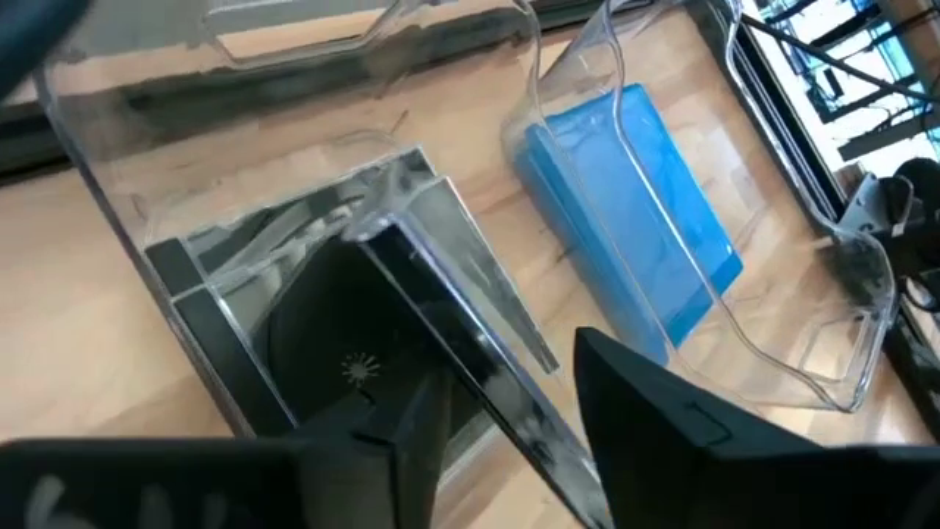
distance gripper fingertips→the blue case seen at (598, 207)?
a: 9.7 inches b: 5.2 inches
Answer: a
